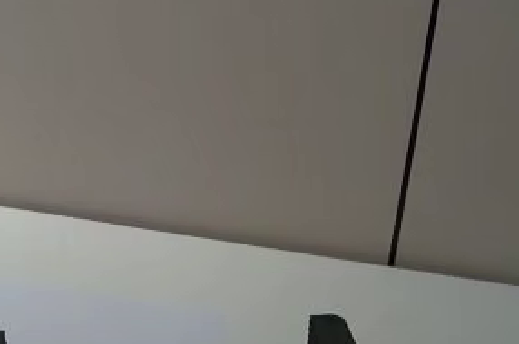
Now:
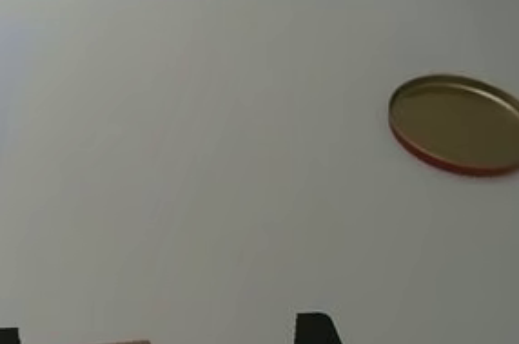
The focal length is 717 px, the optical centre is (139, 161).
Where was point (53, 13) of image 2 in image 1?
[246, 299]
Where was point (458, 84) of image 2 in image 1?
out of view
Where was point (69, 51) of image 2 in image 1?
[260, 334]
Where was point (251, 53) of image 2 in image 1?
out of view
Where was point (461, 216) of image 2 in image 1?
out of view
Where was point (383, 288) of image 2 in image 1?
out of view
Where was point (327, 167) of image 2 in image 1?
out of view
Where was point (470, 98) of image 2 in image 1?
out of view
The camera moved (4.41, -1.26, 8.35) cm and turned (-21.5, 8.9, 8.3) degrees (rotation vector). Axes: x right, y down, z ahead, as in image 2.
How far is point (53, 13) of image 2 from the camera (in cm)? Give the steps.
Match in image 1: (246, 299)
Lens distortion: small
With the camera's turn undone = (246, 299) rotated by (21.5, -8.9, -8.3) degrees = (132, 18)
Disparity in x = 132 − 53 = 79 px
Pixels from centre = 132 − 139 = -7 px
Depth = (focal length × move right − pixels from centre × move ahead) / disparity = (717 × 4.41 − (-7) × 8.35) / 79 = (3161.97 − (-58.45)) / 79 = 3220.42 / 79 = 40.8 cm
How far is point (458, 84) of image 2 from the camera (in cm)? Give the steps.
Match in image 1: out of view, so can't triangulate
Estimated depth ≈ 34.8 cm
